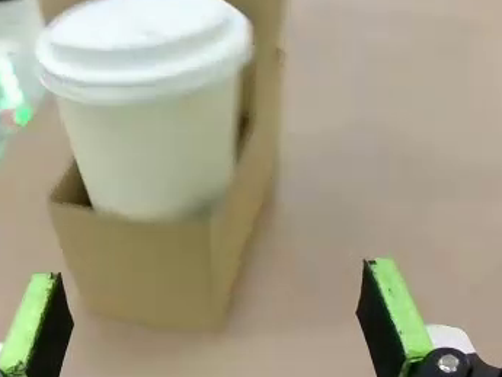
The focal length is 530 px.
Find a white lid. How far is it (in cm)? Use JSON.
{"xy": [130, 45], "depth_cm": 19.1}
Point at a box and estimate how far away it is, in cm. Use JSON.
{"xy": [154, 274], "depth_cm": 26.3}
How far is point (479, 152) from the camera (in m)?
0.40
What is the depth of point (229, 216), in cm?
26.5
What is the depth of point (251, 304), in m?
0.30
